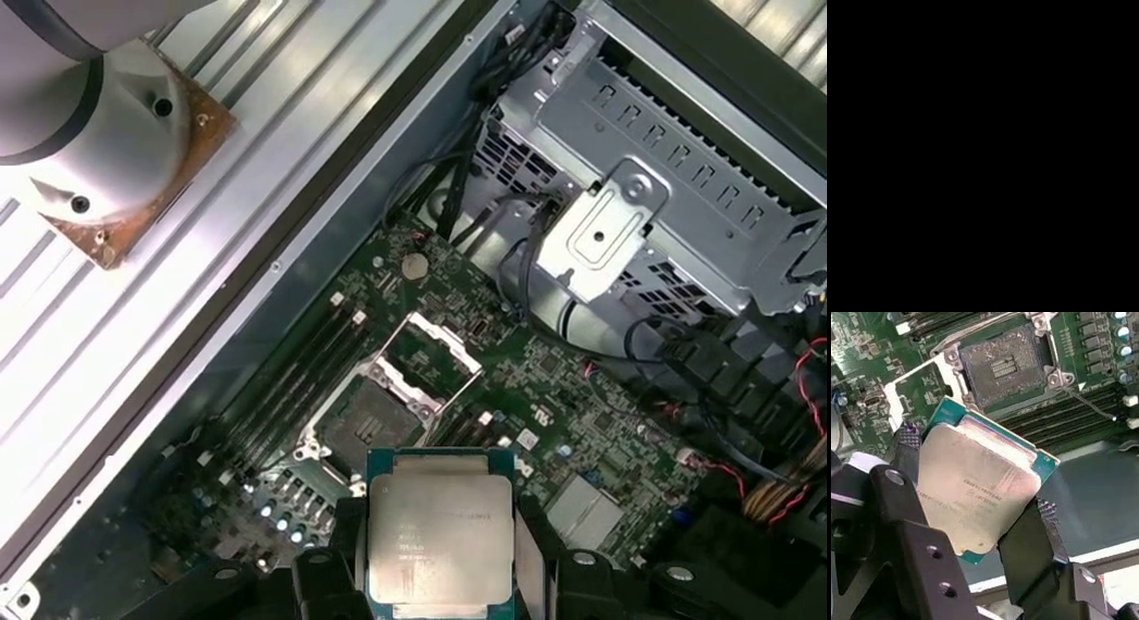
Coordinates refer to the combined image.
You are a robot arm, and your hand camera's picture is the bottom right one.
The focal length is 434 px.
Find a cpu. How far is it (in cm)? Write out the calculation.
Position in the image: (974, 488)
Edge pixels: (919, 453), (1020, 514)
Size in the image = √((1020 − 919)² + (514 − 453)²) = 118 px
Actual size ≈ 4.1 cm
Distance = focal length × actual size / size in the image = 434 × 4.1 / 118 = 15.1 cm
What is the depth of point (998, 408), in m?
0.363
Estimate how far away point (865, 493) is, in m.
0.108
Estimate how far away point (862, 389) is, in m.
0.353
